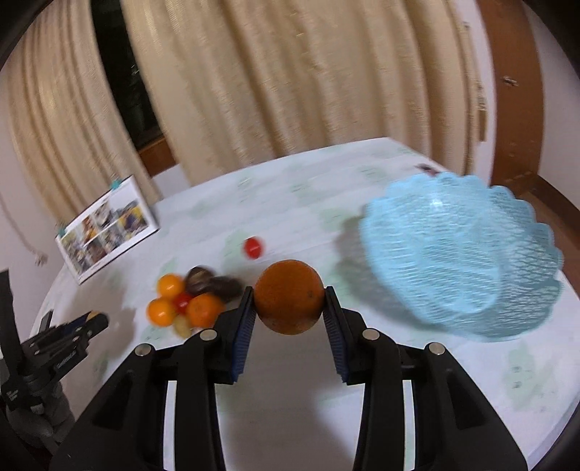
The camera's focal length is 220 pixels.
measured depth of the photo card at <108, 232> (mm) = 393
range to point <168, 304> (mm) = 224
which nearer the large orange at <289, 295> or point <134, 146> = large orange at <289, 295>
point <224, 253> camera distance (mm) = 308
